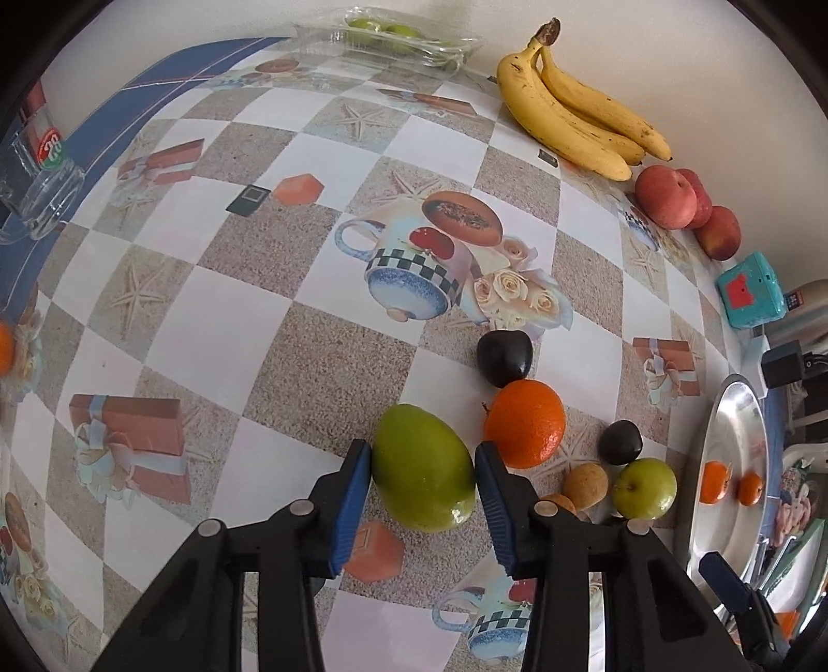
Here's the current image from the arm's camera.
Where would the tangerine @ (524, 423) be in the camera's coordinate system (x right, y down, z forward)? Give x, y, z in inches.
(1.6, 0.9, 4.7)
